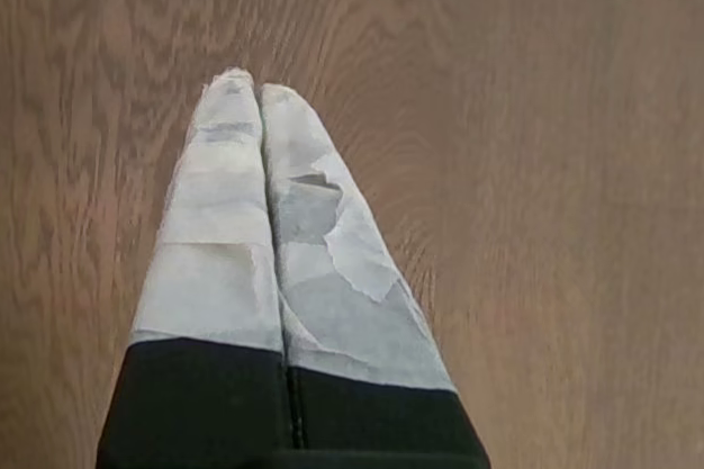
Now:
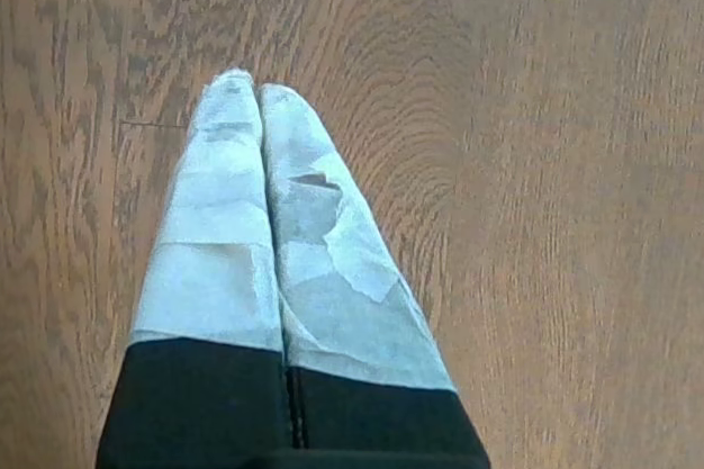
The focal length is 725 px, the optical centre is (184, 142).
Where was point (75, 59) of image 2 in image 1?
[81, 104]
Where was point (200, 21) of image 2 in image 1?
[198, 69]
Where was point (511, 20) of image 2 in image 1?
[487, 68]
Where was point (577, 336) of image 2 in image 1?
[564, 371]
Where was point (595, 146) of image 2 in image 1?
[572, 185]
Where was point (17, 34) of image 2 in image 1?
[27, 81]
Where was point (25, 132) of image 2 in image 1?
[33, 172]
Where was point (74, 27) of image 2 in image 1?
[80, 75]
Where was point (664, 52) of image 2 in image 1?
[631, 96]
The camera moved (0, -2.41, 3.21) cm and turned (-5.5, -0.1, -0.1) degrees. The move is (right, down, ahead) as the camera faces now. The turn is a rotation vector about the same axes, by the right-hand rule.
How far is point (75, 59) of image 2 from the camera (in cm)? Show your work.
In image 1: (81, 104)
Lens distortion: small
Without the rotation = (81, 104) rotated by (5.5, 0.1, 0.1) degrees = (81, 33)
Disparity in y = 33 - 59 = -26 px
Pixels from centre = 33 - 142 = -109 px
Depth = (focal length · move down - pixels from centre · move ahead) / disparity = (725 · (-2.41) - (-109) · 3.21) / (-26) = (-1747.25 - (-349.89)) / (-26) = -1397.36 / (-26) = 53.7 cm
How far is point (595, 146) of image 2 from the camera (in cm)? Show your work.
In image 1: (572, 185)
Lens distortion: small
Without the rotation = (572, 185) rotated by (5.5, 0.1, 0.1) degrees = (573, 116)
Disparity in y = 116 - 146 = -30 px
Pixels from centre = 116 - 142 = -26 px
Depth = (focal length · move down - pixels from centre · move ahead) / disparity = (725 · (-2.41) - (-26) · 3.21) / (-30) = (-1747.25 - (-83.46)) / (-30) = -1663.79 / (-30) = 55.5 cm
